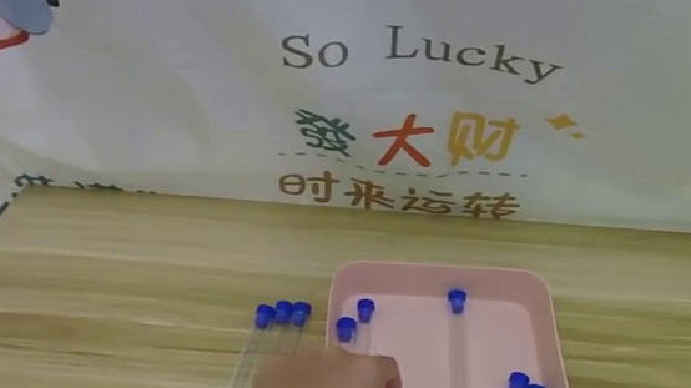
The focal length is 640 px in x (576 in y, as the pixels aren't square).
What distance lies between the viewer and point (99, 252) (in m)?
0.64

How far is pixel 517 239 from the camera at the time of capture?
2.141 feet

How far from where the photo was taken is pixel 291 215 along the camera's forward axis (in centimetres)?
68.9

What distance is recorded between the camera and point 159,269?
2.038 feet

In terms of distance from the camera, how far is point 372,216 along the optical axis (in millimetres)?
687

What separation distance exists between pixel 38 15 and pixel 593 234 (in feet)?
1.81

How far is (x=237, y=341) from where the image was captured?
544 mm

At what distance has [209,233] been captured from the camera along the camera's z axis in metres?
0.67

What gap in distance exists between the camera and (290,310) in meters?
0.56

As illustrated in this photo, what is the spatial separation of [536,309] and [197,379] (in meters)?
0.30

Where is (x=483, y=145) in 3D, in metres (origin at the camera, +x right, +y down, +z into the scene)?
(0.125, -0.048, 0.582)

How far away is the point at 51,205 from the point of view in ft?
2.30

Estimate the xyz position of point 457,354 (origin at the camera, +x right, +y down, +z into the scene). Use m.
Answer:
(0.093, 0.148, 0.528)

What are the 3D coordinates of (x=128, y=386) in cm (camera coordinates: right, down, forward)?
(-17.2, 17.1, 51.2)
